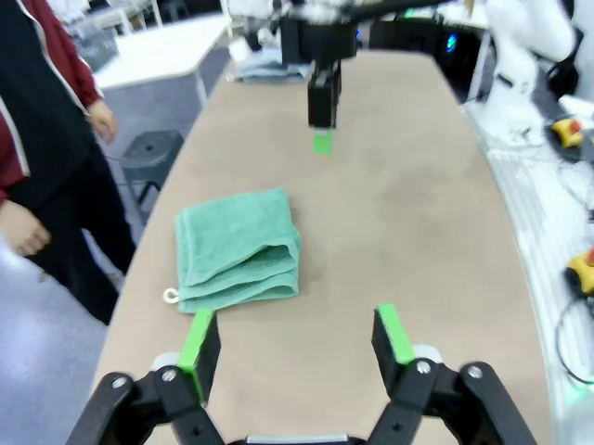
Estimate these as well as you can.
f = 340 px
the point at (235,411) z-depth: 14 in
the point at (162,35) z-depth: 47 in
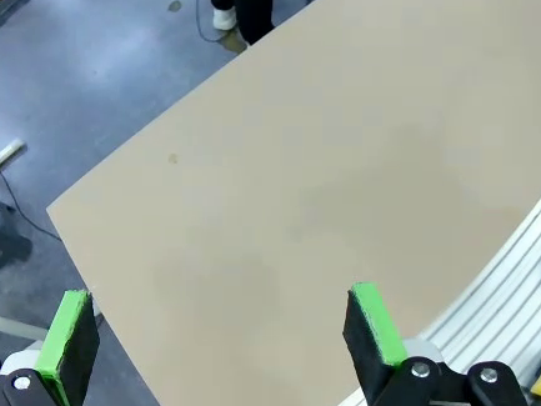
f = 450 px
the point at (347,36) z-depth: 33 in
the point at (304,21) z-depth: 35 in
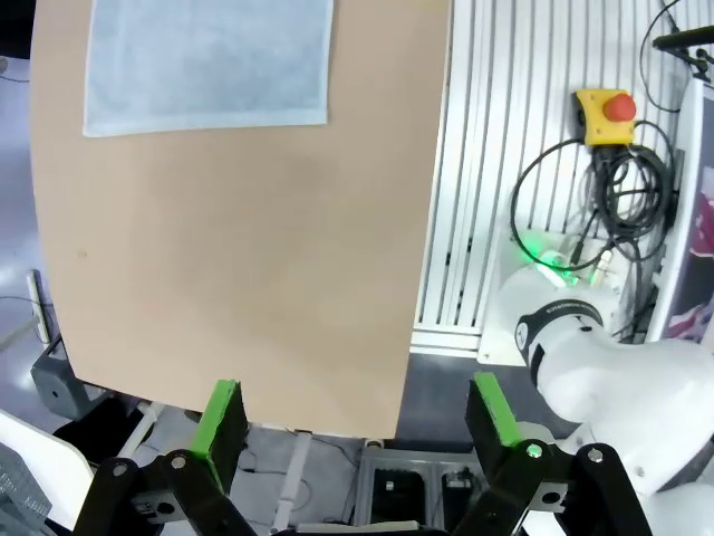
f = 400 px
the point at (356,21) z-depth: 15 in
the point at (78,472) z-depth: 30 in
